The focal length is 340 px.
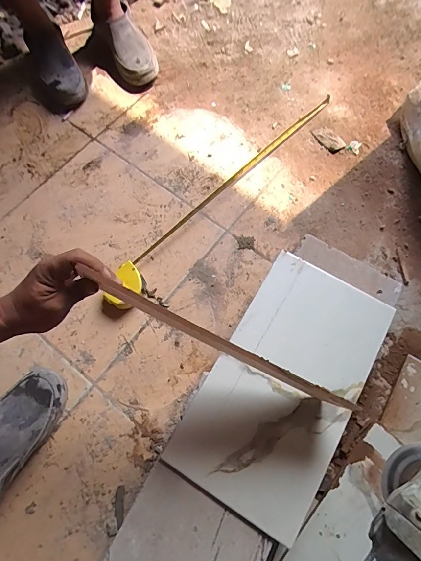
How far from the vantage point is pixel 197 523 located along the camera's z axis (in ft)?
1.577

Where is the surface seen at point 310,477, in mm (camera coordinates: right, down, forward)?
(143, 283, 488)

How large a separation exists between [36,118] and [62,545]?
33.98 inches

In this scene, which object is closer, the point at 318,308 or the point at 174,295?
the point at 318,308

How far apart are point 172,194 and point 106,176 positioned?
0.154 meters

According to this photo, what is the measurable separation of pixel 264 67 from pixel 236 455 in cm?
89.8

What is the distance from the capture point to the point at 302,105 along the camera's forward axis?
32.49 inches

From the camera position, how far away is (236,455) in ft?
1.649

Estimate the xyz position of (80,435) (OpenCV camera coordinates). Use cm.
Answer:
(-22.5, 26.8, 58.5)

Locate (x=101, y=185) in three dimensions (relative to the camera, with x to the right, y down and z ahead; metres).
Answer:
(-0.243, -0.211, 0.758)

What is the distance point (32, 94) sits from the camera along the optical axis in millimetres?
832

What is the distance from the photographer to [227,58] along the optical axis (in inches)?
35.14

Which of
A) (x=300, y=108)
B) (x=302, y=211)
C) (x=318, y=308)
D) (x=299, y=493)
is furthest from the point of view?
(x=300, y=108)

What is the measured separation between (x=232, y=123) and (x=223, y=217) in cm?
25.5

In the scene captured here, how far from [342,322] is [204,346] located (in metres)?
0.248

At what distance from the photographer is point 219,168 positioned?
2.537 feet

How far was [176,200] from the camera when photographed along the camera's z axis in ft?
2.455

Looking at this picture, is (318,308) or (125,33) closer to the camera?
(318,308)

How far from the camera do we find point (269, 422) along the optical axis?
517 millimetres

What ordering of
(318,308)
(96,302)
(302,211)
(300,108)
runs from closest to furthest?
1. (318,308)
2. (96,302)
3. (302,211)
4. (300,108)

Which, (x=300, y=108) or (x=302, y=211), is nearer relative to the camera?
(x=302, y=211)

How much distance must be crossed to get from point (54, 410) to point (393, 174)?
83.0 cm

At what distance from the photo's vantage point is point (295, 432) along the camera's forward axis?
0.511 meters
